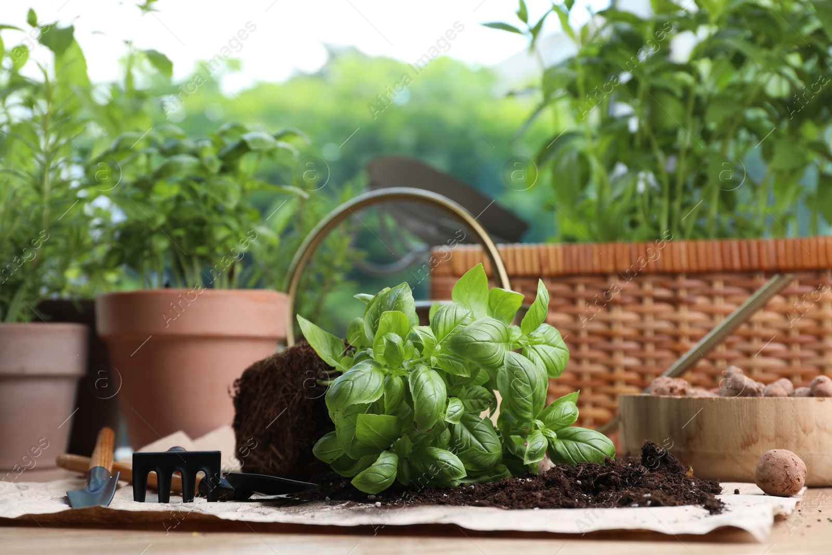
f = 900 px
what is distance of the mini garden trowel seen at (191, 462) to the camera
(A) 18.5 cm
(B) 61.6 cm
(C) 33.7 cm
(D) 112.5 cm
B

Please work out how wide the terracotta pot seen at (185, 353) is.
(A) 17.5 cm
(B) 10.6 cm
A

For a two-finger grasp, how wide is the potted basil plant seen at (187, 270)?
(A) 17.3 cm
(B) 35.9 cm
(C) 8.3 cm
A

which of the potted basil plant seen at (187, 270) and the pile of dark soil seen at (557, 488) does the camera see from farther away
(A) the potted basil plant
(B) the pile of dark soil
A

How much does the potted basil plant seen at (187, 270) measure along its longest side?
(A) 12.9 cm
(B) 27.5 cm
B

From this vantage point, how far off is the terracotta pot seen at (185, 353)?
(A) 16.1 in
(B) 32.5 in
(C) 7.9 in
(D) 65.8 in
B

